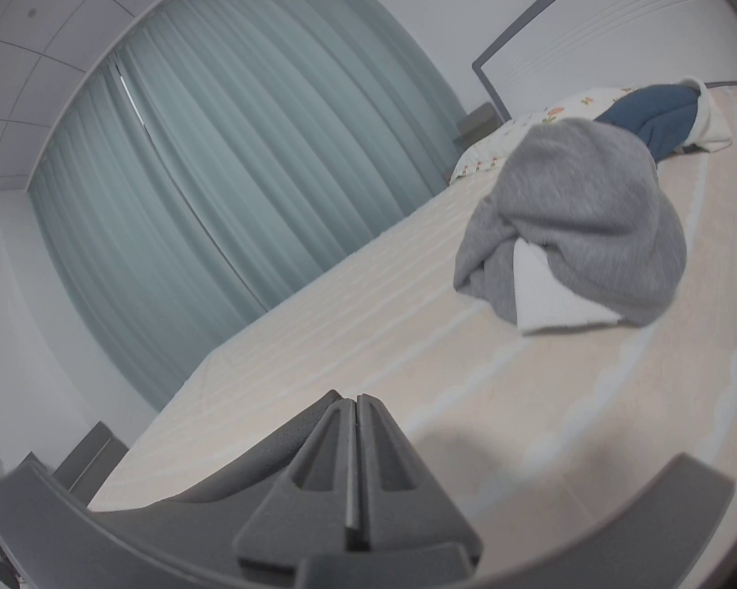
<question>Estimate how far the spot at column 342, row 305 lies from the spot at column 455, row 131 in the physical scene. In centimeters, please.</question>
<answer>about 139.9 centimeters</answer>
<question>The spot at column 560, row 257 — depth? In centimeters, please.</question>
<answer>about 14.0 centimeters</answer>
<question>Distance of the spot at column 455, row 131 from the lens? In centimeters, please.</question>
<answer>about 122.9 centimeters</answer>
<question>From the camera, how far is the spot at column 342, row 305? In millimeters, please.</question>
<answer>about 508 millimeters</answer>
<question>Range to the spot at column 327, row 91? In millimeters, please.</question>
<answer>about 1014 millimeters</answer>
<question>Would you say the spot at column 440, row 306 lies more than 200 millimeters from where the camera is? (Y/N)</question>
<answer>Y</answer>
